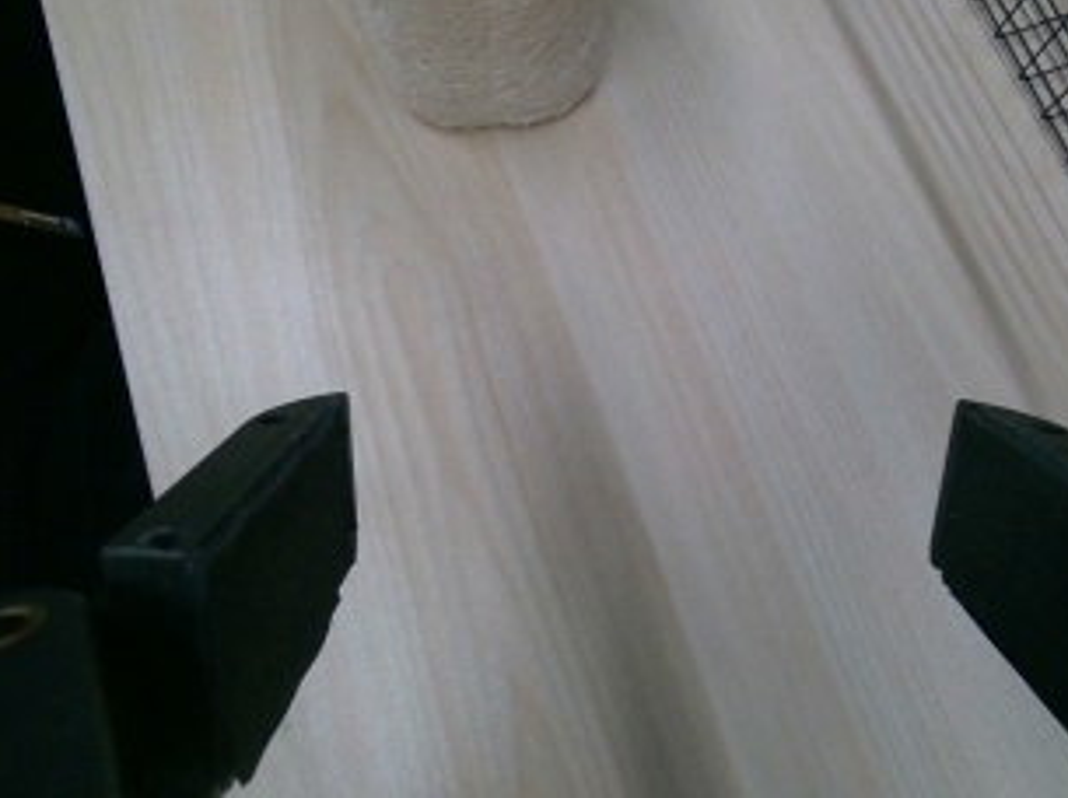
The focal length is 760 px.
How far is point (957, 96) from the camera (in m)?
0.202
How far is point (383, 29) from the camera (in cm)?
17.6
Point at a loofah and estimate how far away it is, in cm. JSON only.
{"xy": [484, 26], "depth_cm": 16.3}
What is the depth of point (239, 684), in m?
0.069
